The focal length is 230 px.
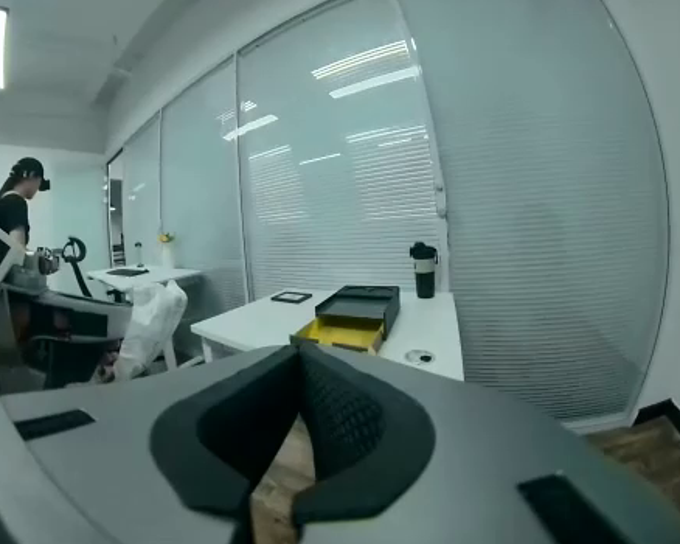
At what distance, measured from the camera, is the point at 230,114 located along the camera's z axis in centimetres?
117.0

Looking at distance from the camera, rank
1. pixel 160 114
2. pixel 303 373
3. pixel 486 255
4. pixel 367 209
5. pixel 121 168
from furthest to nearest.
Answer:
pixel 121 168
pixel 160 114
pixel 367 209
pixel 486 255
pixel 303 373

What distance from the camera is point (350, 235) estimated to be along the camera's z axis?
1.047m

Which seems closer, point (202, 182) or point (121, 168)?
point (202, 182)

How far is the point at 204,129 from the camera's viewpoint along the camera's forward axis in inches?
50.60

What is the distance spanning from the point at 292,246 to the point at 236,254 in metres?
0.417

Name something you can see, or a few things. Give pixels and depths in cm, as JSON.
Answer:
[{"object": "box", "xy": [348, 317], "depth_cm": 63.6}]

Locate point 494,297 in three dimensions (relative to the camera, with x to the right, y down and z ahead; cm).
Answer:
(60.8, 11.7, 87.4)

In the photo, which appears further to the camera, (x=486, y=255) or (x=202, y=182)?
(x=202, y=182)

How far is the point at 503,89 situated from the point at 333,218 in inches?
36.06

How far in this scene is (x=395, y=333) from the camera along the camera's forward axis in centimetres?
64.0

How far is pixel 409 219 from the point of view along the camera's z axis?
939 millimetres

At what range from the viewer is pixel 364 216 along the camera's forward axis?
3.300 ft

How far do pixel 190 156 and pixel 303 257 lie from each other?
1219 mm

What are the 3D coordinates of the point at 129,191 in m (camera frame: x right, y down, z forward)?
(-2.335, -0.806, 1.891)

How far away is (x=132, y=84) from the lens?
166.7 centimetres

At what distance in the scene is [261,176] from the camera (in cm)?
117.0

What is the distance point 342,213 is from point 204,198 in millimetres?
1028
